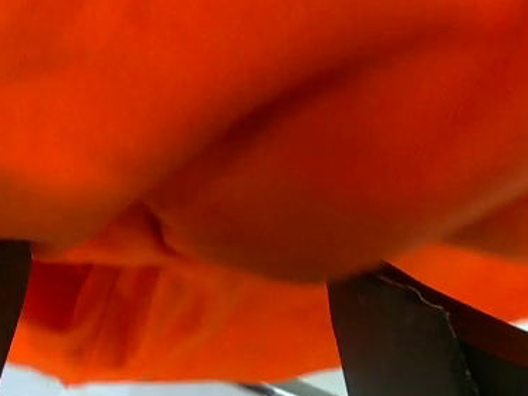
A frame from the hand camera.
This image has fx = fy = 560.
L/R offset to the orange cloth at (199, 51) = 0.6 cm to the right
